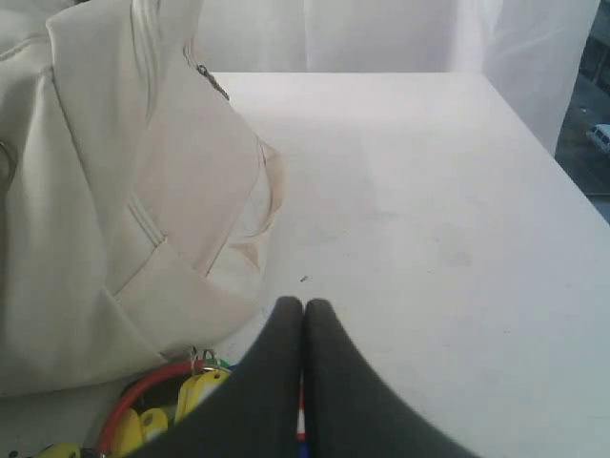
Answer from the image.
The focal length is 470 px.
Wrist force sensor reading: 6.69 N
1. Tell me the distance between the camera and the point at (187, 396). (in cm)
Approximately 27.0 centimetres
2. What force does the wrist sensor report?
6.69 N
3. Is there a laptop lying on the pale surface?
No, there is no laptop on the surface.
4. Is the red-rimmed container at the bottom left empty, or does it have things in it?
It has things in it.
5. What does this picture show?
A pale surface with a cream-coloured fabric item on the left, a red-rimmed container holding yellow objects at the bottom left, and dark gripper fingers in the foreground.
